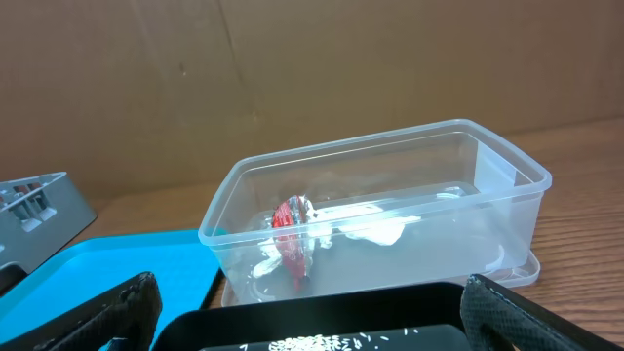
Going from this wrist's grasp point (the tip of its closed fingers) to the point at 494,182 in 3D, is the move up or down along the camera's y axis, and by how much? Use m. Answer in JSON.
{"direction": "up", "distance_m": 0.025}

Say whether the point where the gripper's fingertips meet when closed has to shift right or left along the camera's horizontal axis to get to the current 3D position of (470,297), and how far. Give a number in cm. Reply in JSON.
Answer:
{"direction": "right", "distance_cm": 4.7}

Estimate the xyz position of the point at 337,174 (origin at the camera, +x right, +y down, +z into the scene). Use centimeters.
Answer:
(4.0, 0.0, 44.5)

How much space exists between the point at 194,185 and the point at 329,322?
0.48 m

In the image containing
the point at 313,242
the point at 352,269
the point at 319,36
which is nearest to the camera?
the point at 313,242

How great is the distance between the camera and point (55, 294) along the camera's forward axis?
1.392 feet

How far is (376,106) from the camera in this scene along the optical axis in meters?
0.58

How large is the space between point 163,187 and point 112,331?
67.7 centimetres

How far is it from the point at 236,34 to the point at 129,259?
39.7 centimetres

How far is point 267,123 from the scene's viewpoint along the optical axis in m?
0.61

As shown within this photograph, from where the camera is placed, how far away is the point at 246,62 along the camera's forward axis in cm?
55.6

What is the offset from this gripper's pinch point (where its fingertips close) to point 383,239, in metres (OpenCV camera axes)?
(0.065, 0.022, 0.181)

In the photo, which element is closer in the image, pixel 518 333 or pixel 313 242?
pixel 518 333

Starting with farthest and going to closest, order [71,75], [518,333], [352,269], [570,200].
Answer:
[71,75] → [570,200] → [352,269] → [518,333]

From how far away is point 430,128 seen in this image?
1.354 ft

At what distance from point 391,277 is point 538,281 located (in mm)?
136

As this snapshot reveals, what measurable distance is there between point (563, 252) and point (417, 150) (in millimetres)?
190

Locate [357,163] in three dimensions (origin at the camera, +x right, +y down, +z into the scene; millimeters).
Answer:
(66, -15, 437)

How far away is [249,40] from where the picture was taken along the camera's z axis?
53.9 cm

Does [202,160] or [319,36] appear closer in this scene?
[319,36]

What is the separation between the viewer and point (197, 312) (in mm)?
288

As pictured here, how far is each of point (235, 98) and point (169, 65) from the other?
5.10 inches

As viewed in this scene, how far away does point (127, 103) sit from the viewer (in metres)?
0.61

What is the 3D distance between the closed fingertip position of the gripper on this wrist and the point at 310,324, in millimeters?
214

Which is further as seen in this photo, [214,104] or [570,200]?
[214,104]

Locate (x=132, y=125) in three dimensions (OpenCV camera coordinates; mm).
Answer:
(-353, -98, 628)

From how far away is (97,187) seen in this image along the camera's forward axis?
706mm
